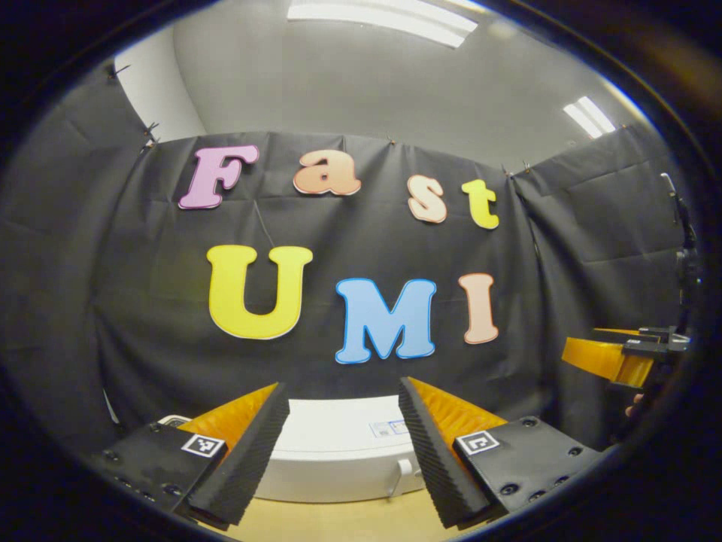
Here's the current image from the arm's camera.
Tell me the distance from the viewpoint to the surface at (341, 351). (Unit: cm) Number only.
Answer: 71.5
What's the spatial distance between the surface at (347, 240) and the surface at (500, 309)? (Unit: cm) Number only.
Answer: 72.9
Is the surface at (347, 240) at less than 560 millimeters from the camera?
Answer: no
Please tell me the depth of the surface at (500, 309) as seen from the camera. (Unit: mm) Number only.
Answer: 911
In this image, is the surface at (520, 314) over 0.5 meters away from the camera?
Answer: yes
